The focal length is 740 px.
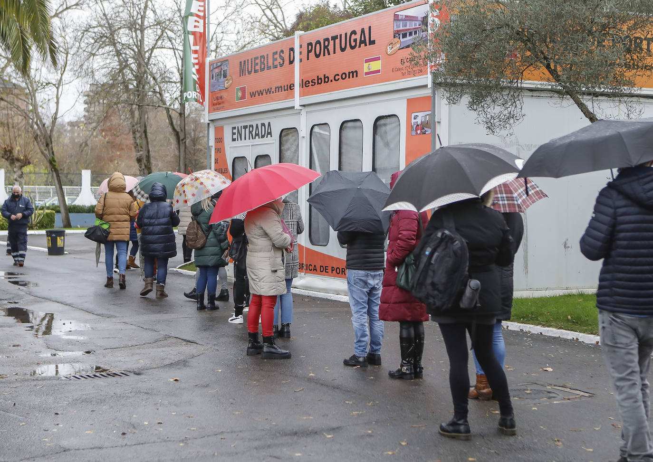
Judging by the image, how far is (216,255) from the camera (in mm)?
10578

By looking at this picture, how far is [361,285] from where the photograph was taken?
23.3 ft

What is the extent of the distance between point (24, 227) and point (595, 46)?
13.5 m

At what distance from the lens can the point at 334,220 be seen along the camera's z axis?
23.0 feet

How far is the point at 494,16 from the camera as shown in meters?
9.13

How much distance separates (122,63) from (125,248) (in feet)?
54.0

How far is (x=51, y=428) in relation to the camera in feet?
17.0

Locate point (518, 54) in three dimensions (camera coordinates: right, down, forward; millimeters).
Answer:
(2451, -2248, 9398)

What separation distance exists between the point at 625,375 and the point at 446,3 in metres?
6.96

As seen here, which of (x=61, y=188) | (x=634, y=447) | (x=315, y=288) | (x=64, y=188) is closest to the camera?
(x=634, y=447)

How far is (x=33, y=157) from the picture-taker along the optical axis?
3828cm

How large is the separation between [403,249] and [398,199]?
117 cm

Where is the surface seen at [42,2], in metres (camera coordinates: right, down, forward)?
(-6.98, -5.63, 18.12)

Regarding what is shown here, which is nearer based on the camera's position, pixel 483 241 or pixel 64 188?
pixel 483 241

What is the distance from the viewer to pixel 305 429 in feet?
16.9

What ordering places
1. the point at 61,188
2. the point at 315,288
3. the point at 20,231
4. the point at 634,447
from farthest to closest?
the point at 61,188 → the point at 20,231 → the point at 315,288 → the point at 634,447

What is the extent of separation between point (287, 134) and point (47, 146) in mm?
24292

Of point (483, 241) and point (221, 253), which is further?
point (221, 253)

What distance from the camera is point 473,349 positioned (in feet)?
16.5

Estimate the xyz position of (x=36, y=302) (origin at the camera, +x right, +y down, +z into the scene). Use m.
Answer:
(-4.57, 1.13, 11.62)

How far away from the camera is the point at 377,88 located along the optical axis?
1156 centimetres

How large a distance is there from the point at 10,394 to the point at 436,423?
3499 mm

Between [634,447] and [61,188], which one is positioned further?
[61,188]
